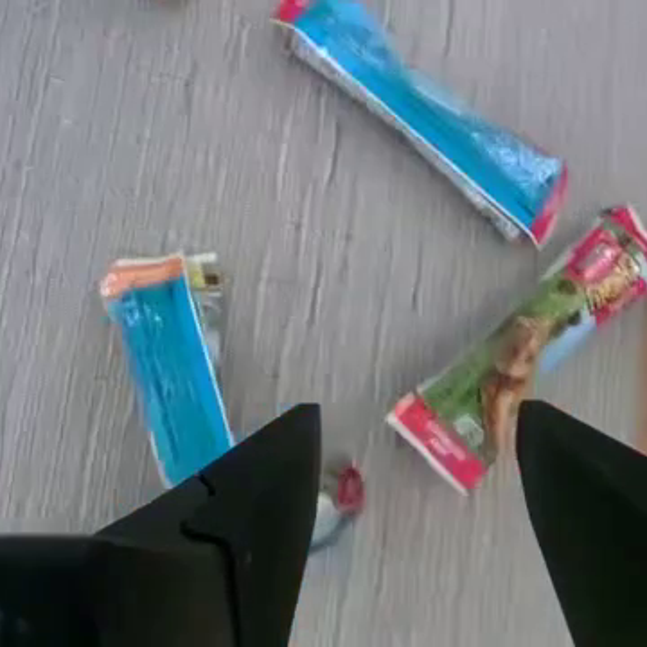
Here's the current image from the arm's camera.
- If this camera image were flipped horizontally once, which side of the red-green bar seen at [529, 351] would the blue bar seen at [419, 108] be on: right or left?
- right
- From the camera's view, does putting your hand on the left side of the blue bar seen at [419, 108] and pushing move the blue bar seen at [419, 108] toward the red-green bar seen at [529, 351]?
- yes
